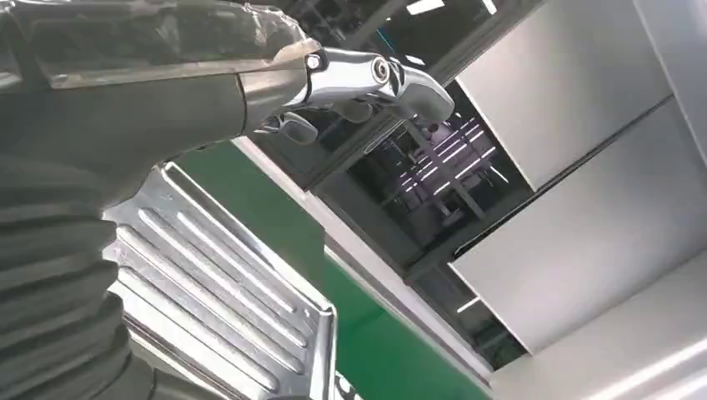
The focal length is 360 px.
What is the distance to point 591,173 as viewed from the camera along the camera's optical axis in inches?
102.56

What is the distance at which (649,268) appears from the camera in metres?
2.760

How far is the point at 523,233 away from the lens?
2769mm

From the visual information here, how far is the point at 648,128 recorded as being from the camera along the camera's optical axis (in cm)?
248.4

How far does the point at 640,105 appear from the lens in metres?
2.443

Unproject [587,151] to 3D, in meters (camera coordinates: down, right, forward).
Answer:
(-0.366, 1.642, 2.556)

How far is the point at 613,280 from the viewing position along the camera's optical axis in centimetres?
280.7

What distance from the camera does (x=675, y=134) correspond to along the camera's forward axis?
2.482 m

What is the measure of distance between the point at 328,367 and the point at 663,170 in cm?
309.5

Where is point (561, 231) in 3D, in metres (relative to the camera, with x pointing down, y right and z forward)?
(0.226, 1.556, 2.738)

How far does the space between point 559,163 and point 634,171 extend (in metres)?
0.539

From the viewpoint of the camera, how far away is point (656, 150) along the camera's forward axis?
2521 mm

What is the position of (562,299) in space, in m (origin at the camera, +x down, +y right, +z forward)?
(0.795, 1.646, 2.880)

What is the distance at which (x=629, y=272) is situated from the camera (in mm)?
2778

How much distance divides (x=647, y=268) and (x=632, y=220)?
1.435 ft
